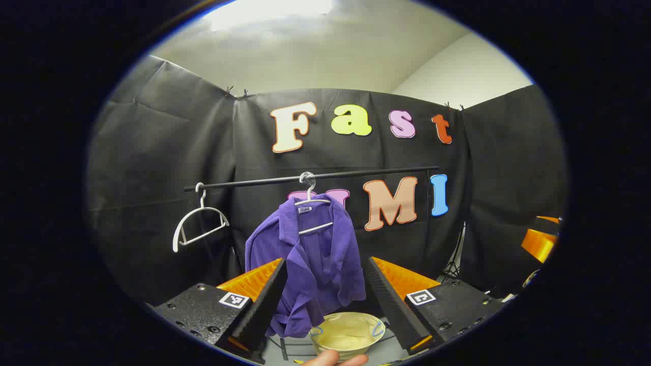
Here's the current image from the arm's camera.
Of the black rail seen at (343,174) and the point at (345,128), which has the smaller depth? black rail seen at (343,174)
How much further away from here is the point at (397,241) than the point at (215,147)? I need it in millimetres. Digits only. 129
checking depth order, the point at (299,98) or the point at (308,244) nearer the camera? point at (308,244)
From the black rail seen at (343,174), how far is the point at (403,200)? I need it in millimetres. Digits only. 483
